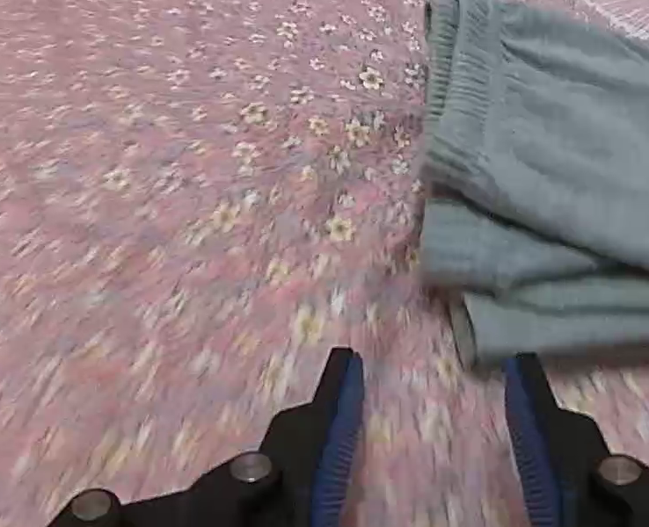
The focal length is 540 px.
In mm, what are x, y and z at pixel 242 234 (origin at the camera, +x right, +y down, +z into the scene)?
(-30, -10, 192)

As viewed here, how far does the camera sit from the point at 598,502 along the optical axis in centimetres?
6.8

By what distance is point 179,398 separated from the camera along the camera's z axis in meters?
0.16

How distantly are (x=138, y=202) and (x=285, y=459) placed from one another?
0.14 metres

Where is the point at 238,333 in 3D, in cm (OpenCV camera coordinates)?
(-2.8, 2.2, 17.0)

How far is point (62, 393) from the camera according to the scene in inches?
6.01

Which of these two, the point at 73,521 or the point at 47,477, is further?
the point at 47,477

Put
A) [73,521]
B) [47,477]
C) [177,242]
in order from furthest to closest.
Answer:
[177,242]
[47,477]
[73,521]

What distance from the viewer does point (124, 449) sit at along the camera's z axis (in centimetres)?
14.5

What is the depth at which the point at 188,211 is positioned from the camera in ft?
0.64

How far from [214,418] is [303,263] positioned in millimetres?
62

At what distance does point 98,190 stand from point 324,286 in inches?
3.88

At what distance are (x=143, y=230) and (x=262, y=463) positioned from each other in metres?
0.13

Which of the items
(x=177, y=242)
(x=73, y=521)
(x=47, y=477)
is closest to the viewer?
(x=73, y=521)

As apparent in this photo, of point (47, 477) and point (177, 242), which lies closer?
point (47, 477)

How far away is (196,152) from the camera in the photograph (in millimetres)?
214

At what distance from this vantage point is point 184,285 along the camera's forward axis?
17.8cm

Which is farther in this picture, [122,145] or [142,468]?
[122,145]

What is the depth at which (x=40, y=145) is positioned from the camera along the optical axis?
8.34 inches

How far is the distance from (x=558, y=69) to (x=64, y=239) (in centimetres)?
22.4

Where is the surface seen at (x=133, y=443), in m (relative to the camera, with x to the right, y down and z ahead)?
(-0.058, 0.053, 0.146)

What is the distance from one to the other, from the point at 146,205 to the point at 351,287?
3.31 inches

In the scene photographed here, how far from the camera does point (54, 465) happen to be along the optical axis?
5.47 inches
